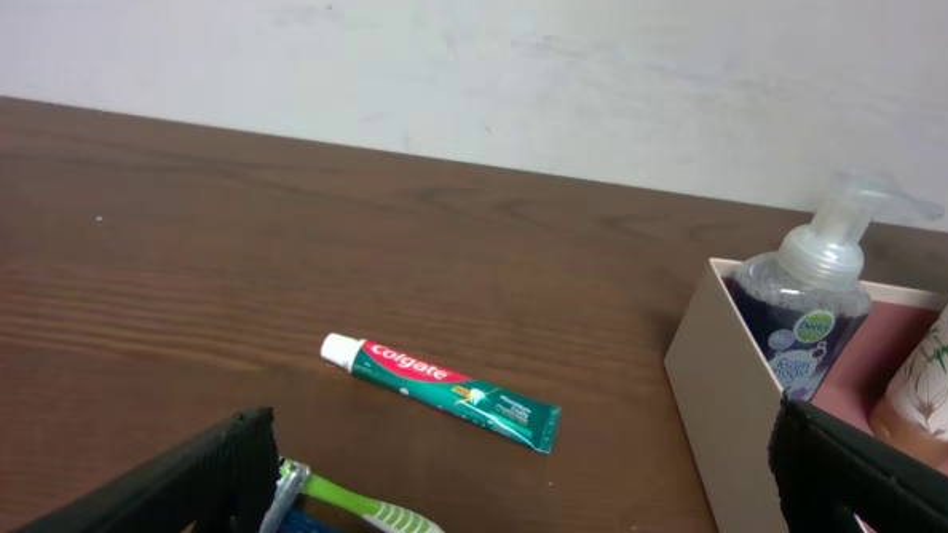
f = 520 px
If image x increased to the left instead, would the x of the tube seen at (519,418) minus the x of the bottle seen at (803,302) be positive or negative?
Positive

To move the view from the bottle seen at (803,302) over to the tube, should the frame pan right or left?
Left

